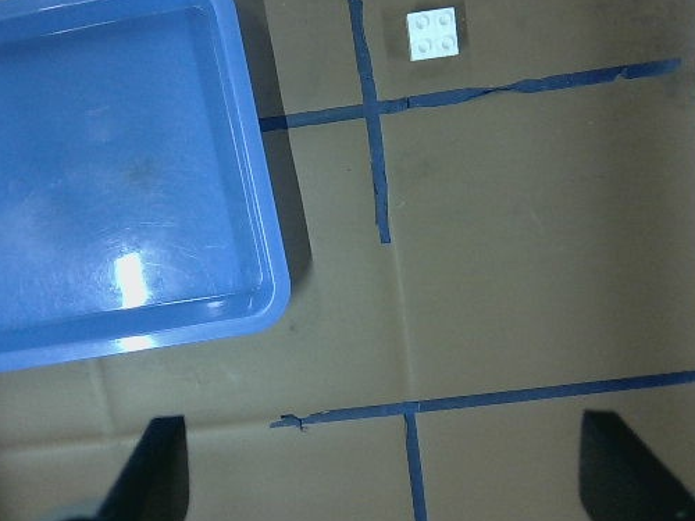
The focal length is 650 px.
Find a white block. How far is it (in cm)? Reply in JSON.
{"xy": [432, 38], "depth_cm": 43.4}
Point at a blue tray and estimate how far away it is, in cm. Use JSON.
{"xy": [81, 211], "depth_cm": 49.3}
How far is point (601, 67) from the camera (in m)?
0.453
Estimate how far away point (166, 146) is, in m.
0.480
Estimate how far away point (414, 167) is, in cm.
47.4
